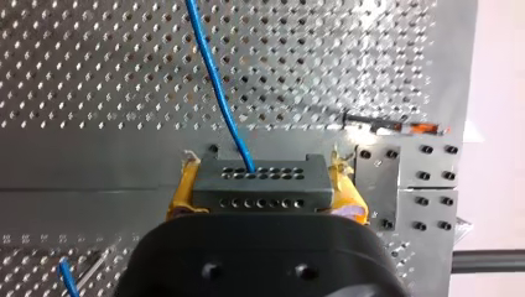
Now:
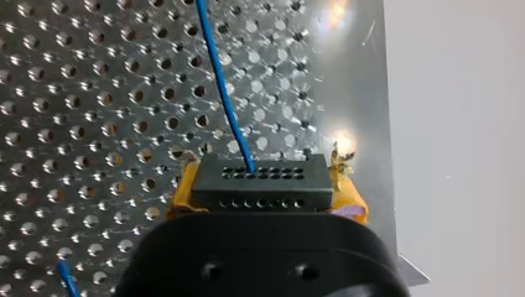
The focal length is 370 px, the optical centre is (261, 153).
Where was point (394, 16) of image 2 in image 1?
out of view
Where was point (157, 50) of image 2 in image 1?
out of view
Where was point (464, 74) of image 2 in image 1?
out of view
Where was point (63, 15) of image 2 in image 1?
out of view
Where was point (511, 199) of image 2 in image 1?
out of view
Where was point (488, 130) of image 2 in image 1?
out of view
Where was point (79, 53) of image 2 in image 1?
out of view
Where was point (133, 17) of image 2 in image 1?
out of view
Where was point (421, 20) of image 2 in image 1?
out of view
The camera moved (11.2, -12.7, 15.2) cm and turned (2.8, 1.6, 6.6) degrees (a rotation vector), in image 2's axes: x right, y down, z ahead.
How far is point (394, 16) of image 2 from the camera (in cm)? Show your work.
Match in image 1: out of view, so can't triangulate
Estimated depth ≈ 27.3 cm
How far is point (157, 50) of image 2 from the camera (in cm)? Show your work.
Match in image 1: out of view, so can't triangulate
Estimated depth ≈ 24.9 cm
